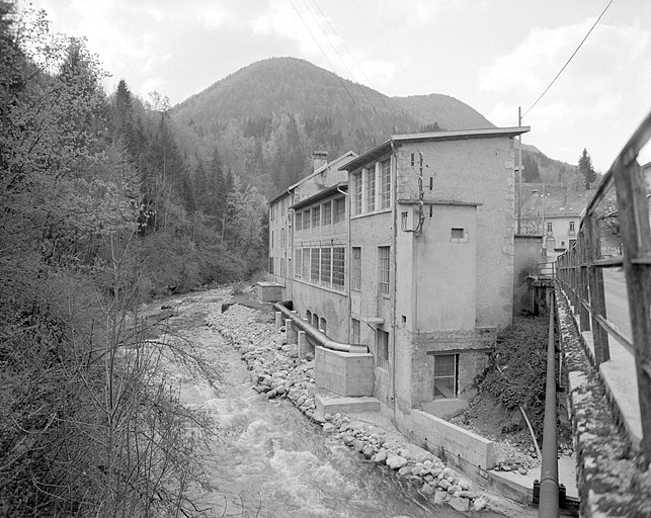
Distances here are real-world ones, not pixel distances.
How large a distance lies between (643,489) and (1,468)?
673cm

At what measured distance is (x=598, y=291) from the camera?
3.00 meters

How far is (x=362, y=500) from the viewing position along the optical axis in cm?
1121

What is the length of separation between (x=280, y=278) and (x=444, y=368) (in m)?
24.2

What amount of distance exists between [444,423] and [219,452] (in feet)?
20.7

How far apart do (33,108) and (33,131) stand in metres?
0.61

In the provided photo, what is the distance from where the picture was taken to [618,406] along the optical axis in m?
1.91

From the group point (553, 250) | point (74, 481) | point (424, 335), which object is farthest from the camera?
point (553, 250)

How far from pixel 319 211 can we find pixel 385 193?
9544 millimetres

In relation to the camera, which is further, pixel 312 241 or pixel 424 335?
pixel 312 241

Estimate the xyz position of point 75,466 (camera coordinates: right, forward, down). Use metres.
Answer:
(-3.97, 7.62, 3.30)

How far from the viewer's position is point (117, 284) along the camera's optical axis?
6.95 meters

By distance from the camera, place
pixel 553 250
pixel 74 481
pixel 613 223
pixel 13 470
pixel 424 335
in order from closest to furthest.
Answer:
pixel 613 223
pixel 13 470
pixel 74 481
pixel 424 335
pixel 553 250

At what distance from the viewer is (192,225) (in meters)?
51.8

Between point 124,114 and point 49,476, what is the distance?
51.2m

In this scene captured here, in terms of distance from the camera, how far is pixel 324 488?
11.8 m

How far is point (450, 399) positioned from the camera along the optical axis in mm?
14508

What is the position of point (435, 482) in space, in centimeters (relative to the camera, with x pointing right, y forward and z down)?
(270, 1174, 545)

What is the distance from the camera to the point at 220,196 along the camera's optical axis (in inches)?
2331

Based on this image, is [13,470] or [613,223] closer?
[613,223]

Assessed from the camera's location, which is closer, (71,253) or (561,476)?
(561,476)

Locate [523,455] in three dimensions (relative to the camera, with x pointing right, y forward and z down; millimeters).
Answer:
(4908, 11891, 4870)

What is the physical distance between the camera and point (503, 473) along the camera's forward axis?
11.3m
